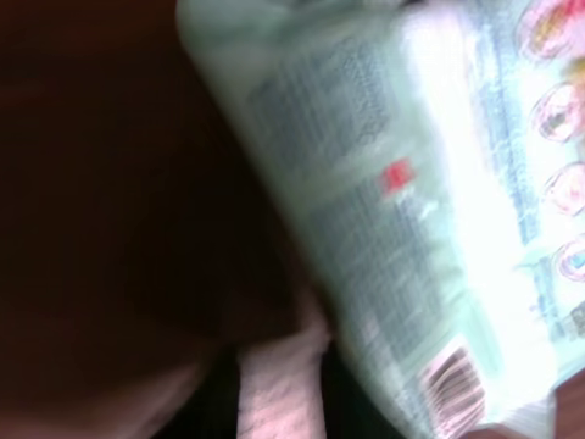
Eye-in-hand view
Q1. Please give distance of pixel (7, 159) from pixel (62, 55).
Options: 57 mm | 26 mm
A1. 26 mm

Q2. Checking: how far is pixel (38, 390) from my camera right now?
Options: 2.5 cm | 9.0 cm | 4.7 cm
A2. 9.0 cm

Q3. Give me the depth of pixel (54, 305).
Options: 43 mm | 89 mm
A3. 89 mm

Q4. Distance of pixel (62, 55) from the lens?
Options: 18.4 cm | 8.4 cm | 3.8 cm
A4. 8.4 cm

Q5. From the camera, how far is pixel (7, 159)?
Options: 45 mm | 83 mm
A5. 83 mm

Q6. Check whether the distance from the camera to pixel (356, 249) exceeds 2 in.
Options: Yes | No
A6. Yes

